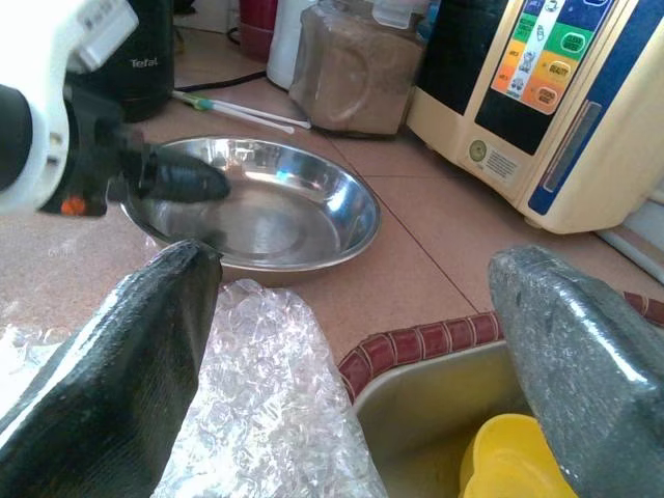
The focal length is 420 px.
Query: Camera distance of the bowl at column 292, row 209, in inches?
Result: 12.5 in
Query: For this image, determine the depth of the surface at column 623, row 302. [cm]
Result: 6.8 cm
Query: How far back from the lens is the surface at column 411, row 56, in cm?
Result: 41.9 cm
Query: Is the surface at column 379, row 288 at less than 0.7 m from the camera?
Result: yes
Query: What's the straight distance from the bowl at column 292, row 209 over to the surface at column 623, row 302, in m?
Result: 0.263 m
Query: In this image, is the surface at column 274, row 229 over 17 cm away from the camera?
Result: yes
